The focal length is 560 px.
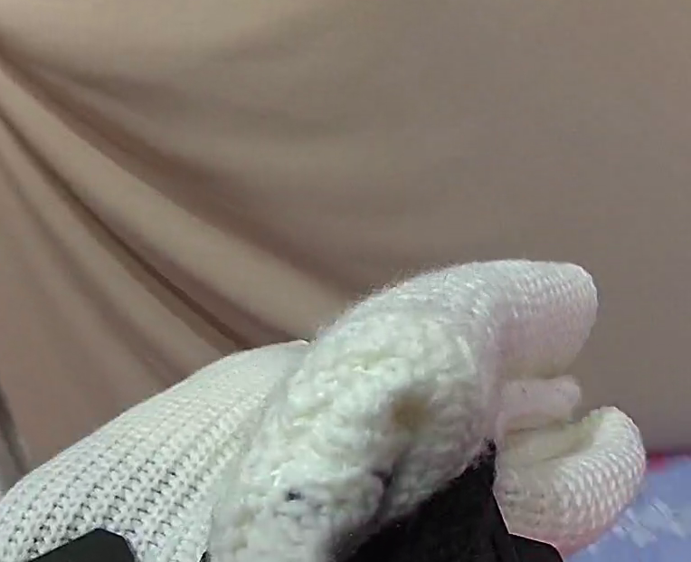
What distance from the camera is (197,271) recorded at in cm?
58.1

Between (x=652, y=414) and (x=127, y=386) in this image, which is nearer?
(x=652, y=414)

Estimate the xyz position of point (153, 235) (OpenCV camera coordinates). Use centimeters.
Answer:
(-20.9, -5.3, 59.1)

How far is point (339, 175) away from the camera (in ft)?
1.62

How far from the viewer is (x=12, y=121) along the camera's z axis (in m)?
0.63

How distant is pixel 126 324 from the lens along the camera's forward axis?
67.2cm

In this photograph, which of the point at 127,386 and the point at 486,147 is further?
the point at 127,386

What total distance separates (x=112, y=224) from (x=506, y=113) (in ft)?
1.46

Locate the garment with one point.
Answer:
(376, 476)

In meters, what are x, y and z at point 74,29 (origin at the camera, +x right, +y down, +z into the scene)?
(-0.300, -0.288, 0.532)

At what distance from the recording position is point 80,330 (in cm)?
70.5

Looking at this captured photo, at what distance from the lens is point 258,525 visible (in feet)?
0.24

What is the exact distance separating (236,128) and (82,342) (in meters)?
0.40

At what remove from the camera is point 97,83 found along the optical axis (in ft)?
1.80

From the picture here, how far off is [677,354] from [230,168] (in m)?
0.44

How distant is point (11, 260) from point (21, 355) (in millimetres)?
150

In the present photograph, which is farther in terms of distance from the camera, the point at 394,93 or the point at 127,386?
the point at 127,386

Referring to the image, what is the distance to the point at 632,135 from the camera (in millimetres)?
387
